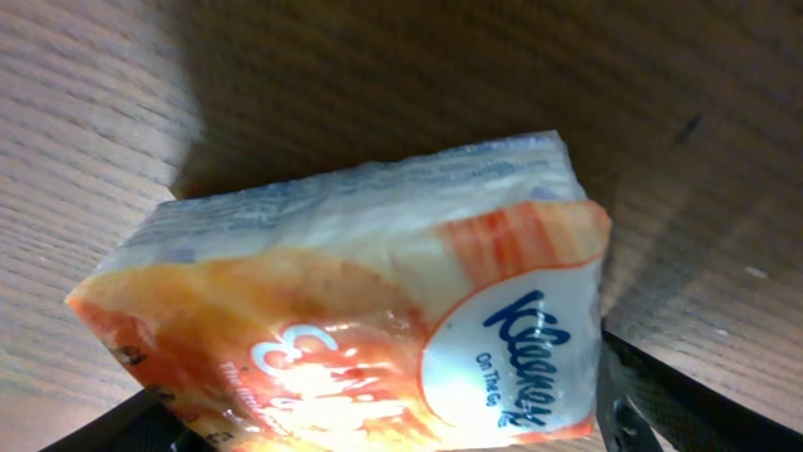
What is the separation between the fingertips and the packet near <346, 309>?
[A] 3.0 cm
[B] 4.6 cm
B
